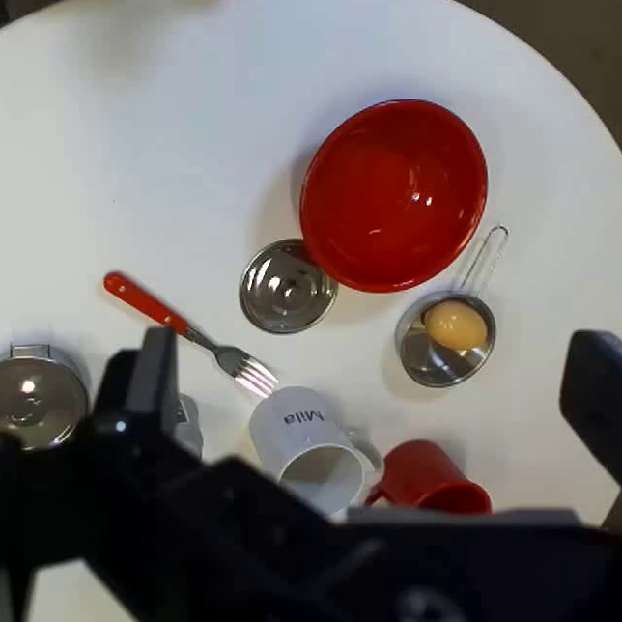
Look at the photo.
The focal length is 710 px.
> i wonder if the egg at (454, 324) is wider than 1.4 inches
yep
